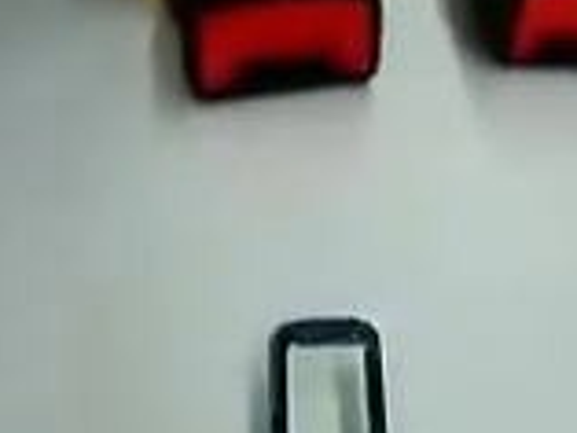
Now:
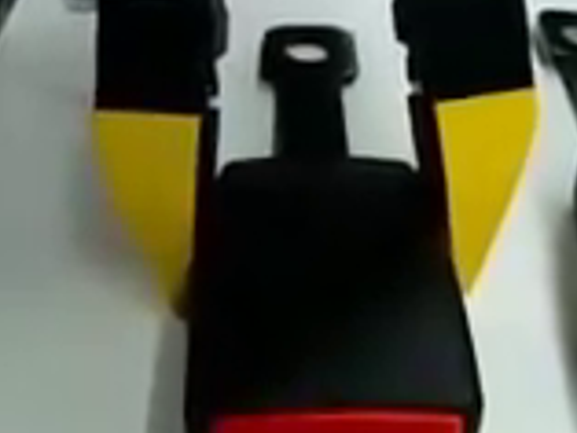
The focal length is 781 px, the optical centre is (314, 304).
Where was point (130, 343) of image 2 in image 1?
[129, 46]
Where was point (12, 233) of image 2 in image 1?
out of view
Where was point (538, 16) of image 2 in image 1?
out of view
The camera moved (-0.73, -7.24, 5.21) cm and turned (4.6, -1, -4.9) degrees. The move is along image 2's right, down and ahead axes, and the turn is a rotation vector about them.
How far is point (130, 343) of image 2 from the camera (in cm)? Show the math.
Match in image 1: (129, 46)
Lens distortion: too large to triangulate
Estimated depth: about 17.3 cm
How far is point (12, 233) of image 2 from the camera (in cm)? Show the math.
Match in image 1: out of view, so can't triangulate
Estimated depth: about 19.1 cm
